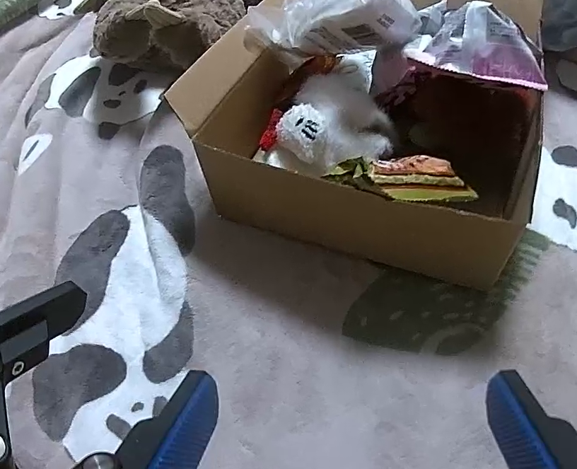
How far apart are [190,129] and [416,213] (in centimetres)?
16.7

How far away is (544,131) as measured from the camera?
0.39 metres

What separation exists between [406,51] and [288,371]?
0.26 m

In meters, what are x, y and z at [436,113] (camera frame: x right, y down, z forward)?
(0.118, -0.100, 0.329)

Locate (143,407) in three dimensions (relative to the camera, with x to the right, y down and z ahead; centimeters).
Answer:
(-11.5, 13.0, 30.4)

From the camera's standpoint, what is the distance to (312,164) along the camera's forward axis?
1.103ft

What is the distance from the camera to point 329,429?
28.3cm

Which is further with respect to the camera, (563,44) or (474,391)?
(563,44)

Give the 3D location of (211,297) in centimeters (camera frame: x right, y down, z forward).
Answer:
(-6.2, 4.9, 33.9)

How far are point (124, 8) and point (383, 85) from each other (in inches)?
10.30

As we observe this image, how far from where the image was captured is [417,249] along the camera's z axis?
290 millimetres

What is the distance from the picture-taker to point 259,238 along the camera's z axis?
362 millimetres

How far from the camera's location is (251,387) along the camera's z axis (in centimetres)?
30.5

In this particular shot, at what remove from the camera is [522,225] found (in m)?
0.23

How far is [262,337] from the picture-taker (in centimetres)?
32.2

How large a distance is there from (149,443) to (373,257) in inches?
10.28

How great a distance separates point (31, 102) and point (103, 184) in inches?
8.41

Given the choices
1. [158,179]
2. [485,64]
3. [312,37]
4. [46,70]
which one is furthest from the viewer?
[46,70]

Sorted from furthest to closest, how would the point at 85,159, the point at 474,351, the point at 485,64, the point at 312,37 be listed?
the point at 85,159, the point at 312,37, the point at 474,351, the point at 485,64

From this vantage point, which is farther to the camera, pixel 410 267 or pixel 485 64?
pixel 410 267

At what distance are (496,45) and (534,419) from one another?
262mm

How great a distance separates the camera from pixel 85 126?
449 mm

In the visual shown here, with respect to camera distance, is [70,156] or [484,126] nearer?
[484,126]
